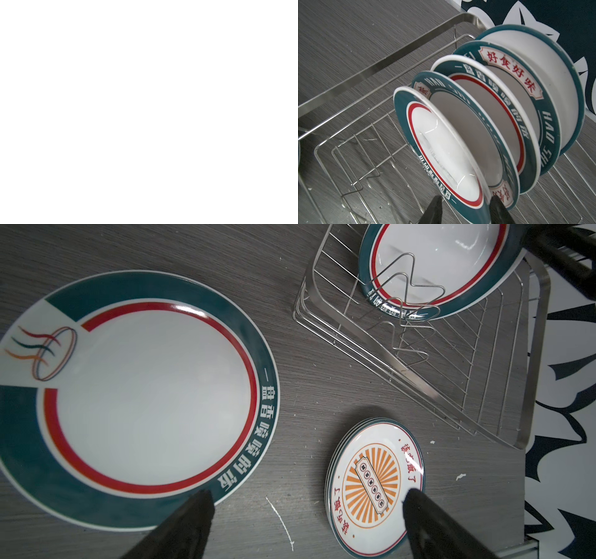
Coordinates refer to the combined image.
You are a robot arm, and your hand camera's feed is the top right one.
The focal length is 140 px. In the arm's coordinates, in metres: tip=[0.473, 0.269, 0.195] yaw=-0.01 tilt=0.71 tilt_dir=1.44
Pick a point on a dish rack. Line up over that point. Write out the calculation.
Dish rack: at (365, 72)
Where the gripper would land: (459, 182)
Offset right in the image ≈ -0.187 m
Offset up in the image ≈ 0.188 m
Image right, in the arm's axes = (cos(yaw), sin(yaw)) = (cos(-0.01), sin(-0.01)) = (1.000, -0.010)
Image up, in the arm's axes = (-sin(yaw), cos(yaw)) = (0.010, 1.000)
Move = offset right × image right + offset up × image up = -0.187 × (1.000, -0.010) + 0.188 × (0.010, 1.000) = (-0.185, 0.190) m
New position = tip + move = (0.473, 0.269) + (-0.185, 0.190) = (0.288, 0.459) m
Distance to move = √((-0.185)² + 0.190²) = 0.265 m
Lined up before moving (within 0.02 m)? 0.265 ≥ 0.02, so no
